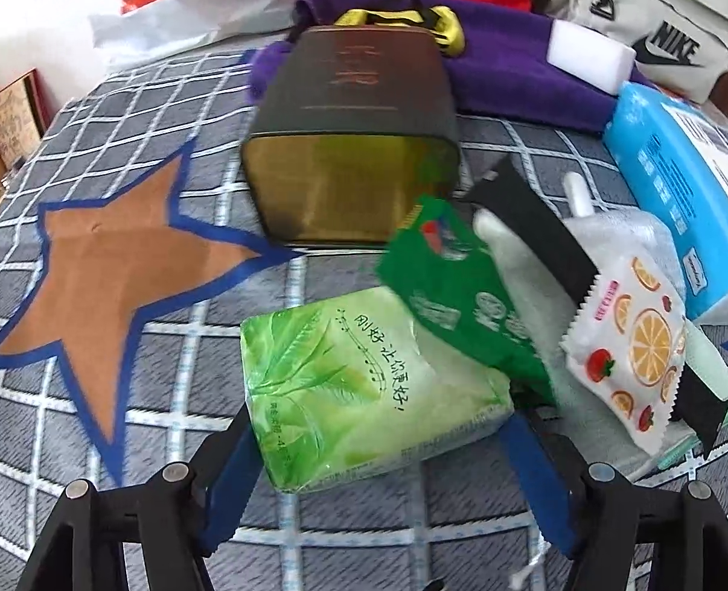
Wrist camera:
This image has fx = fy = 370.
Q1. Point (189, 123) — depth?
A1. Approx. 8.7 inches.

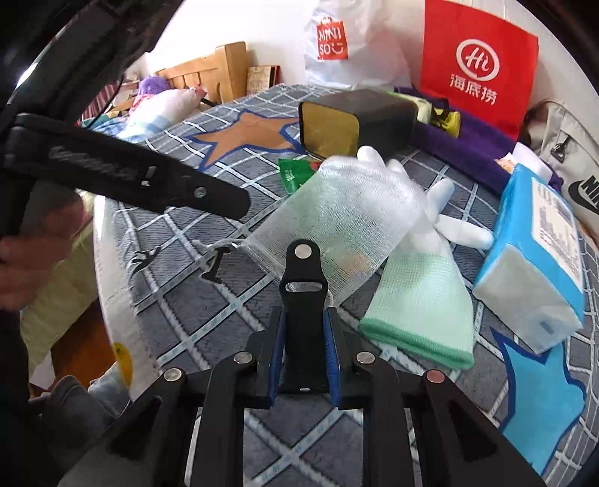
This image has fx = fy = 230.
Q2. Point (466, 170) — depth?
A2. Approx. 8.2 inches.

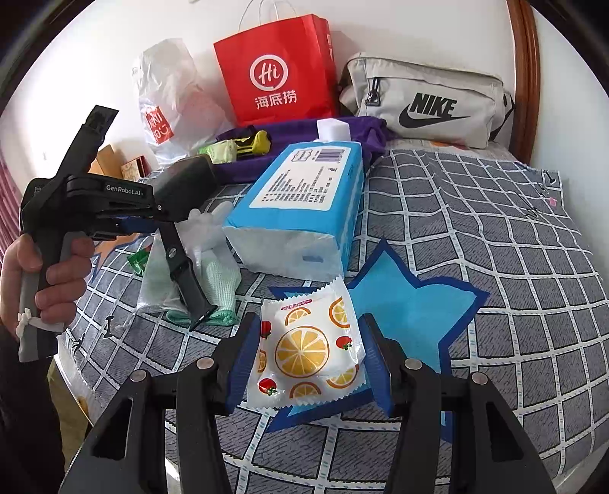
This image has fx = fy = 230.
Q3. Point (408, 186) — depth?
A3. Approx. 10.2 inches.

